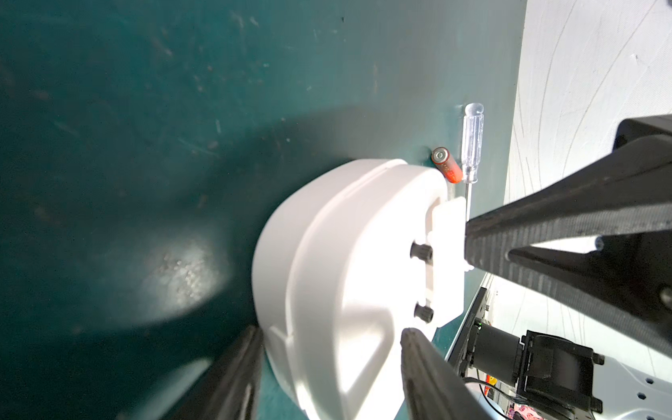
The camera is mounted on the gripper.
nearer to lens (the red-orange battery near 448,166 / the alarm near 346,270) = The alarm
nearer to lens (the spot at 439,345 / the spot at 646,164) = The spot at 646,164
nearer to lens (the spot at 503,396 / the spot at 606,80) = The spot at 503,396
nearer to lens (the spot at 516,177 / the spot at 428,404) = The spot at 428,404
